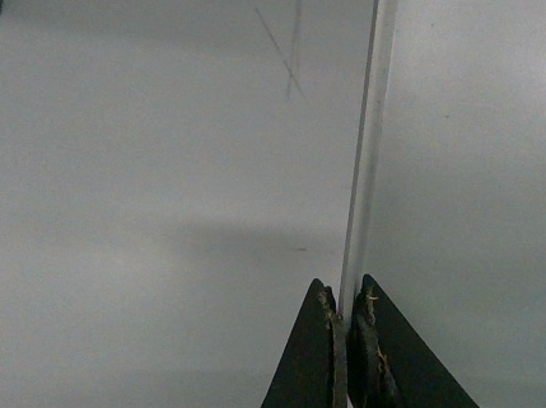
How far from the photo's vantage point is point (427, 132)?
0.373 feet

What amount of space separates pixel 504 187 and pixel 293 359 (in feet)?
0.220

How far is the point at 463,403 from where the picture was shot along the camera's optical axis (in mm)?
68

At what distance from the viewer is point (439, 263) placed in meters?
0.114

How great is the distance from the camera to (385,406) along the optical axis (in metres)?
0.079

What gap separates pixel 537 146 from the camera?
0.112m

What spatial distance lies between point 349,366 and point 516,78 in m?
0.073

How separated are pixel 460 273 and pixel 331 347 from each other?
4.5cm

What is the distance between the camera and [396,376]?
0.241ft

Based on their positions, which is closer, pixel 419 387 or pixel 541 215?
pixel 419 387

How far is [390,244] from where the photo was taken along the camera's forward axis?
4.57 inches

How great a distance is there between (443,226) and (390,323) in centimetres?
4.0

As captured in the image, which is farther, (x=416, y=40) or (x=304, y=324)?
(x=416, y=40)

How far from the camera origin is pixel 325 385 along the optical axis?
0.235 feet

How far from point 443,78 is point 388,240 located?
3.9 centimetres

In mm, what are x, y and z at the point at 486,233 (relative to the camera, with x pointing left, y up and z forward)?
(-48, -7, 113)

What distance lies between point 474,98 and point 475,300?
0.148 feet

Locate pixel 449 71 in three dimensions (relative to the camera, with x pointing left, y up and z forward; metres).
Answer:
(-0.040, 0.030, 0.111)

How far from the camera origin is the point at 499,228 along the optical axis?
113 millimetres

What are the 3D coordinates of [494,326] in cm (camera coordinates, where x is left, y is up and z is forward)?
(-4.9, -2.7, 11.2)
